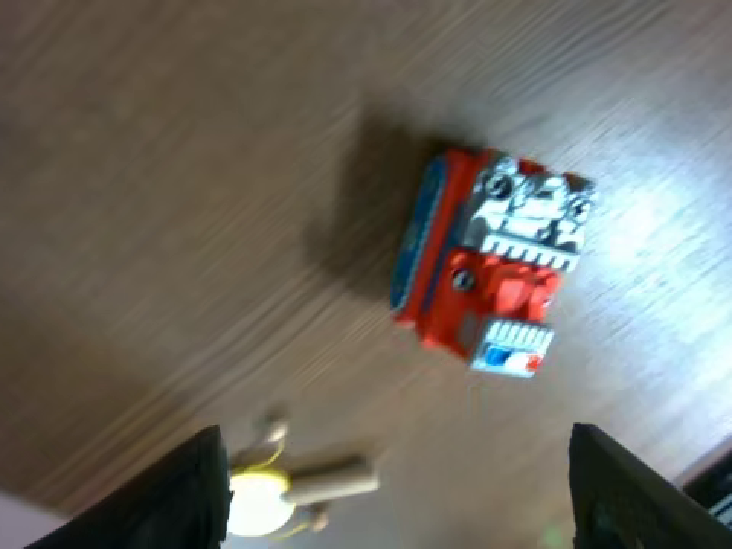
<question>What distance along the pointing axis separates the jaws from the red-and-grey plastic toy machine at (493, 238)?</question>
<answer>11.9 cm</answer>
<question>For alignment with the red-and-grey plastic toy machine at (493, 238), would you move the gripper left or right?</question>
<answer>right</answer>
